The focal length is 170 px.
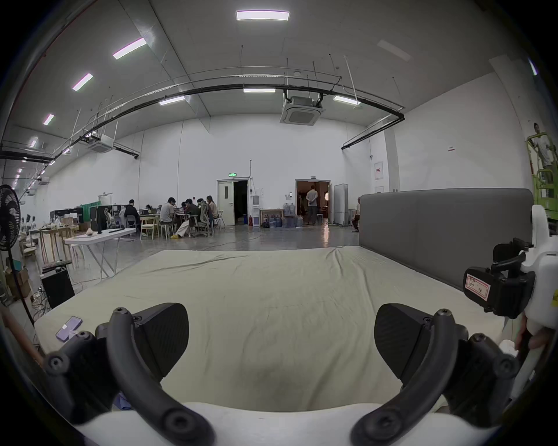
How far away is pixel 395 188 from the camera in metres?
6.346

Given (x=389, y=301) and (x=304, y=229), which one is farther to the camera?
(x=304, y=229)

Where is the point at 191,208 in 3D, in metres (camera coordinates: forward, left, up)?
(4.425, 2.573, 0.441)

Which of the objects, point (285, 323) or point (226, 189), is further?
point (226, 189)

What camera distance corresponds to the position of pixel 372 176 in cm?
751.3

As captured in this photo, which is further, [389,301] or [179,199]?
[179,199]

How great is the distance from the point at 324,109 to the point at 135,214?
649.2 centimetres

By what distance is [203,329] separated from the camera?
1.464 ft

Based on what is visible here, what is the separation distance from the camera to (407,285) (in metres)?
0.646

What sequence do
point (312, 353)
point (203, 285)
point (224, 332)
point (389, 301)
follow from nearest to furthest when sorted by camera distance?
point (312, 353) < point (224, 332) < point (389, 301) < point (203, 285)

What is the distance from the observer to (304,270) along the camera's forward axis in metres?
0.996

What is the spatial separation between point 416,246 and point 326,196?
7324 mm

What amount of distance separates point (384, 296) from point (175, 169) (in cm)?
834.5

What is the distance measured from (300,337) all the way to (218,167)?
24.316ft

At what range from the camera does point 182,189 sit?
6.584 metres

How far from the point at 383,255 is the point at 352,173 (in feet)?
24.320

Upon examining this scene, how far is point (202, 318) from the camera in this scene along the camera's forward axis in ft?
1.649

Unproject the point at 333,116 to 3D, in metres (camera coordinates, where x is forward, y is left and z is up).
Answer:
(6.575, -2.611, 5.161)

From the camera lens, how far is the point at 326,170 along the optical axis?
23.863ft

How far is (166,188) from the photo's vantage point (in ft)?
21.211

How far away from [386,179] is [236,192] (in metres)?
6.963

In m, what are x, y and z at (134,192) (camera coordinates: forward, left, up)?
(6.183, 7.334, 1.600)

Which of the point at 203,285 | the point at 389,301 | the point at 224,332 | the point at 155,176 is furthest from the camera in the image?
the point at 155,176
